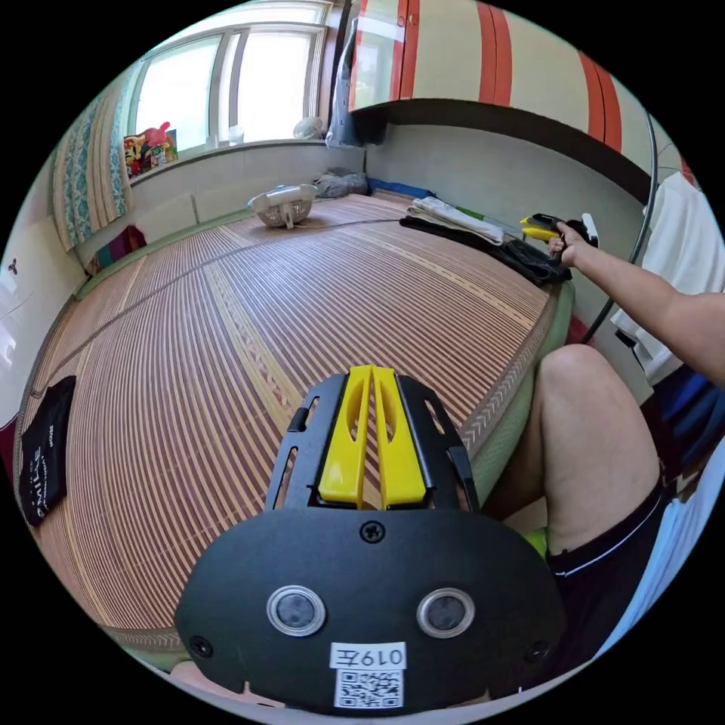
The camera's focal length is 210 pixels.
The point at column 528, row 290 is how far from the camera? 0.523 m
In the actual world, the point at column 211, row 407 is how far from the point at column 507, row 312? 0.593 m
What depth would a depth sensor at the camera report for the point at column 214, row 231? 0.818 m
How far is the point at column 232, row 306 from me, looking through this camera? 0.356 m
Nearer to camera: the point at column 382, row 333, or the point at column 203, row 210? The point at column 382, row 333
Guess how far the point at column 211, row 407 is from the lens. 0.228 m
